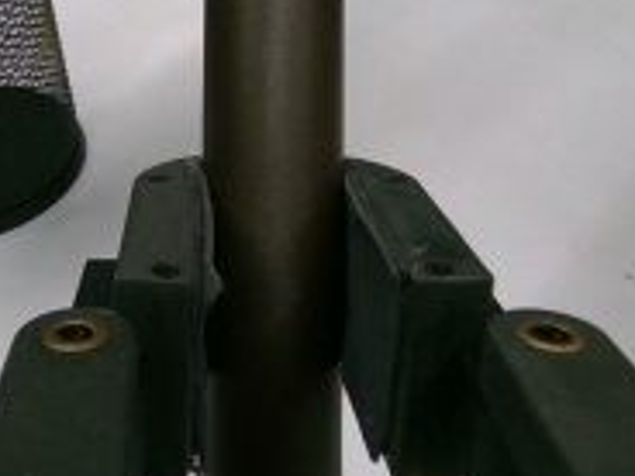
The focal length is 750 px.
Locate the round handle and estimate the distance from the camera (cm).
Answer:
(274, 156), 9.0 cm

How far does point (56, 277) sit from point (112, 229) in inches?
1.00

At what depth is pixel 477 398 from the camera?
0.080 metres

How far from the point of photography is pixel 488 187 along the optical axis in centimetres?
26.2

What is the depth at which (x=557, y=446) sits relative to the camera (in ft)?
0.204

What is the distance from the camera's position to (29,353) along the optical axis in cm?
6.8

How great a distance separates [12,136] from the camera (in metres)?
0.218

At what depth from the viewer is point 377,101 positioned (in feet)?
0.962

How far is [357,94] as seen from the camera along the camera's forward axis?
0.973ft

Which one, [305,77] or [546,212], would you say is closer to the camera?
[305,77]

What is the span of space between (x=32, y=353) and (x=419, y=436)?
0.043 m

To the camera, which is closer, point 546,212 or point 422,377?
point 422,377

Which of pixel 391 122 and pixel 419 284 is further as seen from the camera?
pixel 391 122

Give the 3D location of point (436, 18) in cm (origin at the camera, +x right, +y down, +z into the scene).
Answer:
(5.2, -9.7, 34.0)

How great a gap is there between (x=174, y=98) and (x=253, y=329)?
215 mm

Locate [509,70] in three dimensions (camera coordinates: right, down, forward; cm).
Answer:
(7.6, -6.7, 31.2)

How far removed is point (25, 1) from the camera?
201 mm

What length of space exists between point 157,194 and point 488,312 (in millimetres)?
42
